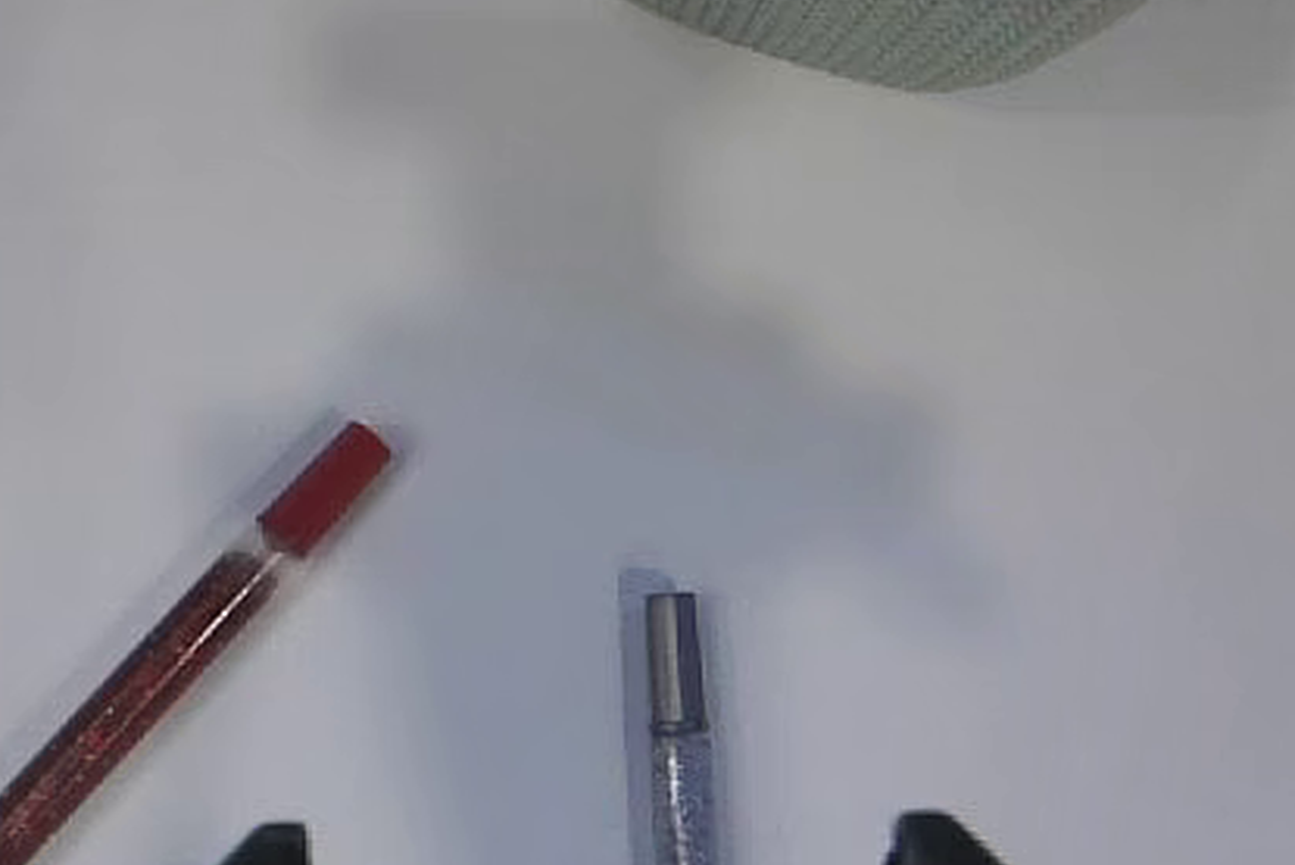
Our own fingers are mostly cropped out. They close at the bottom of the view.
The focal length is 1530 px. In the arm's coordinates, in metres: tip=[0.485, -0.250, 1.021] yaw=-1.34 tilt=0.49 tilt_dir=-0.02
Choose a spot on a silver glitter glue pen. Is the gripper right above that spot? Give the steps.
Silver glitter glue pen: at (681, 738)
Spot straight below the gripper: (439, 700)
Error right in the picture ≈ 0.053 m
Error up in the picture ≈ -0.008 m
Picture right, in the arm's axes = (cos(yaw), sin(yaw)) = (cos(-1.34), sin(-1.34)) = (0.229, -0.973)
Picture up, in the arm's axes = (-sin(yaw), cos(yaw)) = (0.973, 0.229)
Move = error right × picture right + error up × picture up = 0.053 × (0.229, -0.973) + (-0.008) × (0.973, 0.229) = (0.004, -0.053) m
Target = tip + move = (0.485, -0.250) + (0.004, -0.053) = (0.489, -0.303) m
Distance to move = √(0.004² + (-0.053)²) = 0.053 m
Lined up (within 0.02 m)? 0.053 ≥ 0.02, so no
